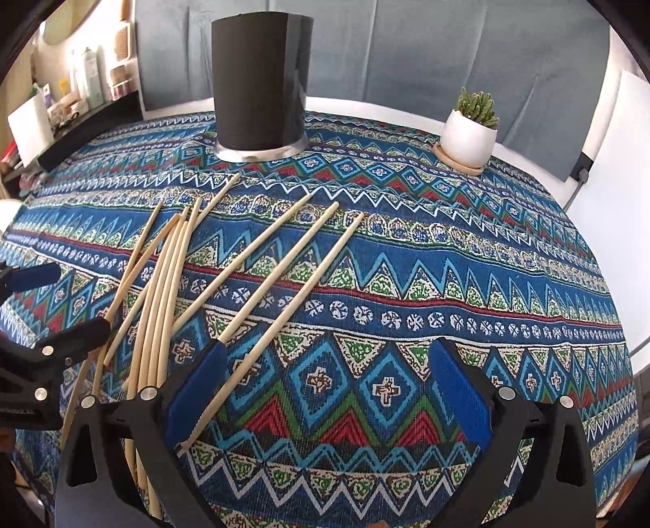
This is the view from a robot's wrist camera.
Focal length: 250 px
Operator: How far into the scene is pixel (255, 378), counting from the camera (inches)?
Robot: About 4.4in from the camera.
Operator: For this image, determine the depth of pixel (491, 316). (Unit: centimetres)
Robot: About 14.6cm.
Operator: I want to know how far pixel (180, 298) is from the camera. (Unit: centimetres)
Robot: I'd say 13.5cm.
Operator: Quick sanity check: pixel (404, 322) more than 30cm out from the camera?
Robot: no
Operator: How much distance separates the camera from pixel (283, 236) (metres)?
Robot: It's roughly 0.174m from the lens.
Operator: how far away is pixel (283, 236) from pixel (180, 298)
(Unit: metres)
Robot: About 0.082m, straight-line.
